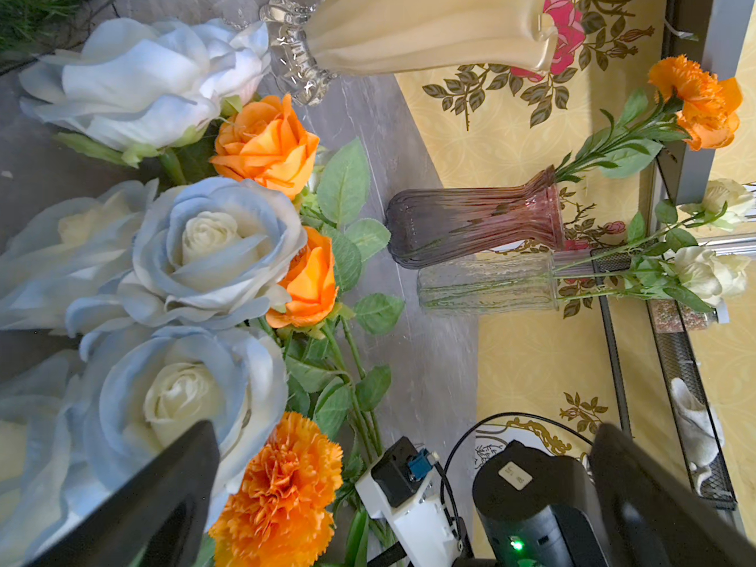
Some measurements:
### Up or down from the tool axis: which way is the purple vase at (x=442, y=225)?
In the gripper's own frame, pointing straight at the purple vase at (x=442, y=225) requires the gripper to move down.

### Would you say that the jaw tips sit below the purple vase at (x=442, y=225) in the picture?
Yes.

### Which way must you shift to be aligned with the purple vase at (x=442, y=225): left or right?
Horizontally, the purple vase at (x=442, y=225) is offset from the gripper to the right.

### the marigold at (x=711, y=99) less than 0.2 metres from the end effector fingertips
No

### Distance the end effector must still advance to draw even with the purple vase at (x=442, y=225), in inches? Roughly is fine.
Only counting the approach direction, the purple vase at (x=442, y=225) is forward of the fingertip plane by 15 inches.

